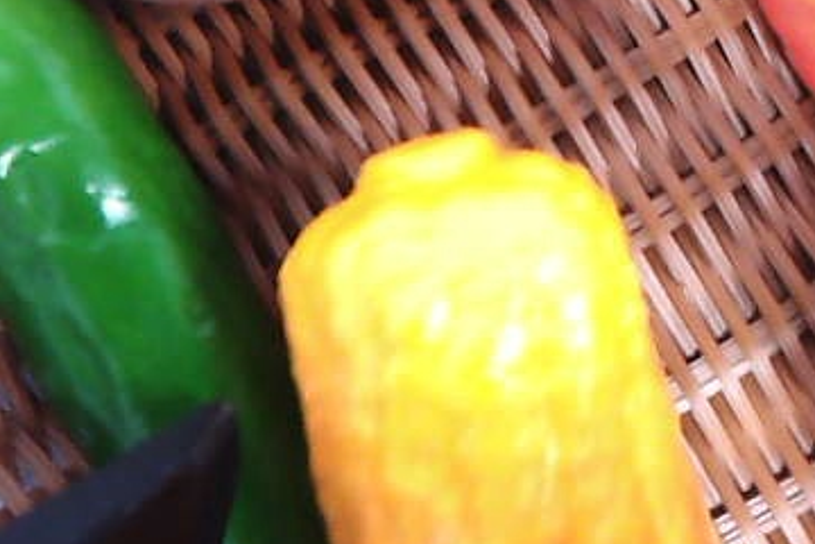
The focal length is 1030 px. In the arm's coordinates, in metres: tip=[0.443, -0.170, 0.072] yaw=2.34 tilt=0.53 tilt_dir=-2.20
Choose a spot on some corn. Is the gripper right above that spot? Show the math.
Corn: pixel (508, 434)
Where the gripper would land: (566, 423)
Offset right in the picture ≈ -0.004 m
Offset up in the picture ≈ 0.001 m
Picture right, in the arm's axes = (cos(yaw), sin(yaw)) = (cos(2.34), sin(2.34)) = (-0.696, 0.718)
Picture up, in the arm's axes = (-sin(yaw), cos(yaw)) = (-0.718, -0.696)
Move = offset right × picture right + offset up × picture up = -0.004 × (-0.696, 0.718) + 0.001 × (-0.718, -0.696) = (0.002, -0.004) m
Target = tip + move = (0.443, -0.170) + (0.002, -0.004) = (0.445, -0.174) m
Length of the move = √(0.002² + (-0.004)²) = 0.004 m
Lined up (within 0.02 m)? 0.004 < 0.02, so yes
